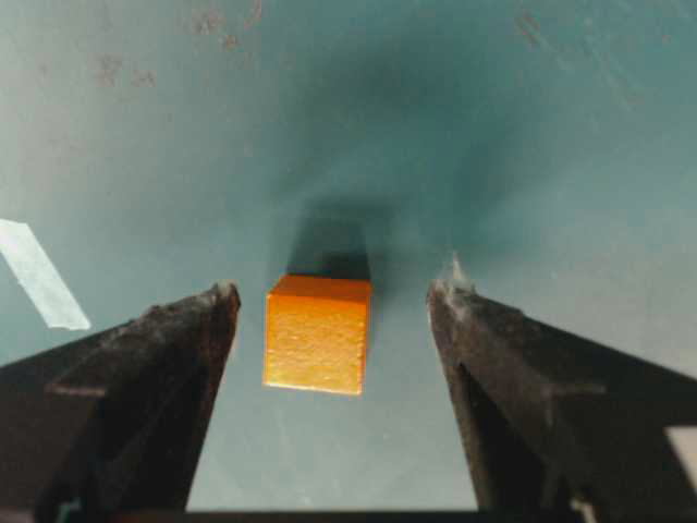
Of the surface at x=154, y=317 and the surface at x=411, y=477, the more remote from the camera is the surface at x=411, y=477.
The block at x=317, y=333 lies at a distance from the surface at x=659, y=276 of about 9.4 centimetres.
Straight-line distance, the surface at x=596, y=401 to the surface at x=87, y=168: 15.8 centimetres.
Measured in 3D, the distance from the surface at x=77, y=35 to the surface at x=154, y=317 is 10.4 centimetres.
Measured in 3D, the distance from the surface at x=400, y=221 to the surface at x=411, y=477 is 7.8 centimetres.
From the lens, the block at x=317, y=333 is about 17.8 centimetres away.
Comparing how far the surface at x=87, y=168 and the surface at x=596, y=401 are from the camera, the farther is the surface at x=87, y=168.
